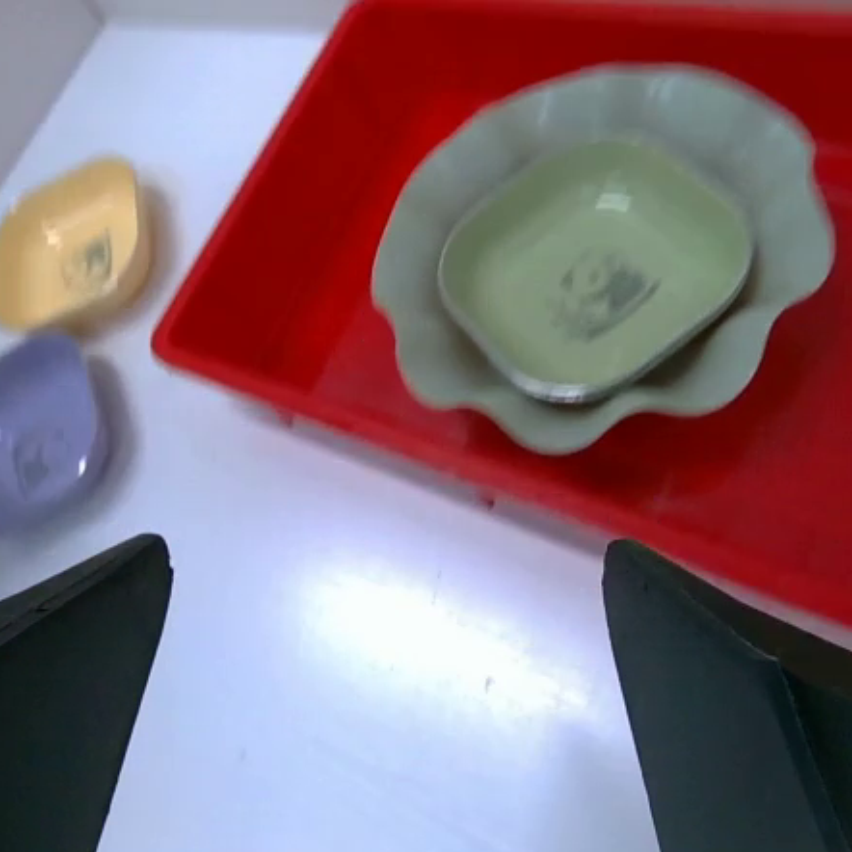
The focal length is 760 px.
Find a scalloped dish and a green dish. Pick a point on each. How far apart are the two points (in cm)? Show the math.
Scalloped dish: at (748, 149), depth ~ 38.0 cm
Green dish: at (608, 251), depth ~ 43.3 cm
Difference across the image ~ 6.9 cm
Depth difference = 43.3 - 38.0 = 5.3 cm
Distance = sqrt(difference across the image**2 + depth difference**2) = sqrt(6.9**2 + 5.3**2) = 8.7 cm
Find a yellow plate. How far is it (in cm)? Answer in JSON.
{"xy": [72, 249], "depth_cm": 62.1}
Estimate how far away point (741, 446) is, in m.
0.382
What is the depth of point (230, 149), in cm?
60.2
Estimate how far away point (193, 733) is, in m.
0.431
